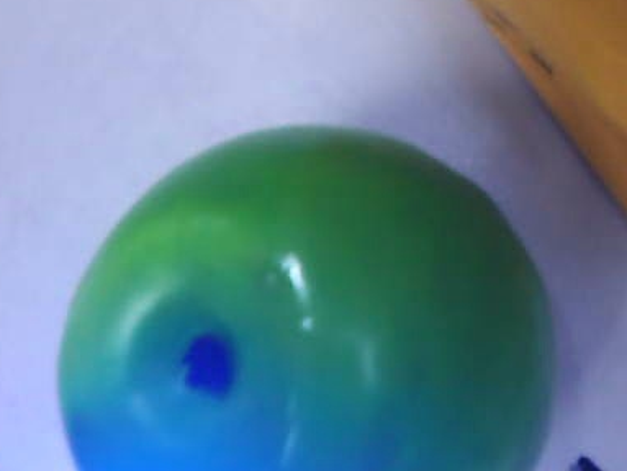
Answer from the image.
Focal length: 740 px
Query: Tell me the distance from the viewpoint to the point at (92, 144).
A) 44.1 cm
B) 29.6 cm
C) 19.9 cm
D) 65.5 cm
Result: C) 19.9 cm
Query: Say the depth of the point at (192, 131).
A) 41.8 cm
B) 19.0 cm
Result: B) 19.0 cm
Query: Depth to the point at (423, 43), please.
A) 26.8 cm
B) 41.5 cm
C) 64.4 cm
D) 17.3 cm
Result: D) 17.3 cm
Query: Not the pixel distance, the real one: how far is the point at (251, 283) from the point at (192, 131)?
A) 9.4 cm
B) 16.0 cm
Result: A) 9.4 cm
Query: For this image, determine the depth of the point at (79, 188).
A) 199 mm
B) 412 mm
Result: A) 199 mm
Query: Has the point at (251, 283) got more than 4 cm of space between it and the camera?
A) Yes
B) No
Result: A) Yes
